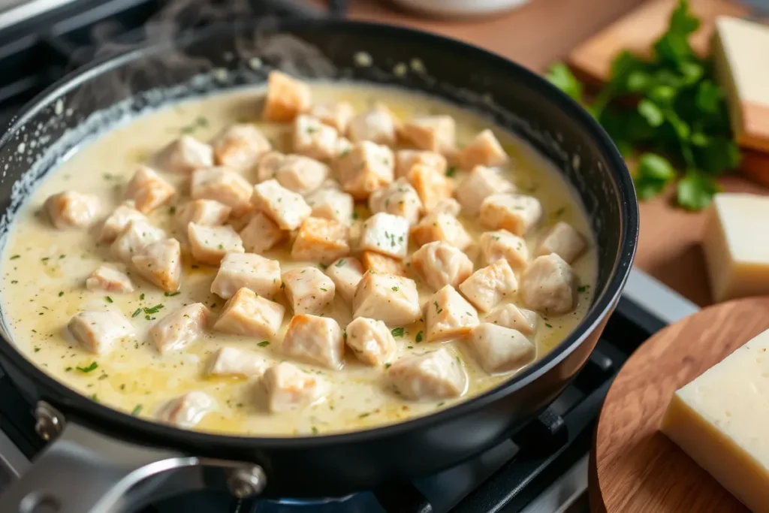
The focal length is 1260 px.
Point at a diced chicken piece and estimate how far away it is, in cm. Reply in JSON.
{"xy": [429, 376], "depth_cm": 55.0}
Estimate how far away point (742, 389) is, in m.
0.560
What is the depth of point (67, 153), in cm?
71.3
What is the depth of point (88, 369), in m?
0.574
